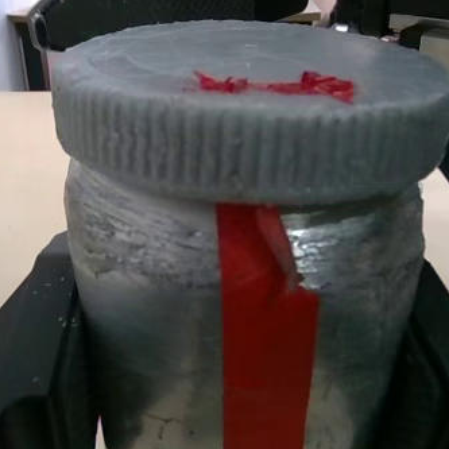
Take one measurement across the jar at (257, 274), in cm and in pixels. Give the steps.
Physical size ≈ 4.1 cm
Endpoints: (76, 274), (418, 274)
Apparent size = 418 - 76 = 342 px
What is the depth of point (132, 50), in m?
0.07
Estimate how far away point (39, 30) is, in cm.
9.2
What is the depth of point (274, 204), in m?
0.05
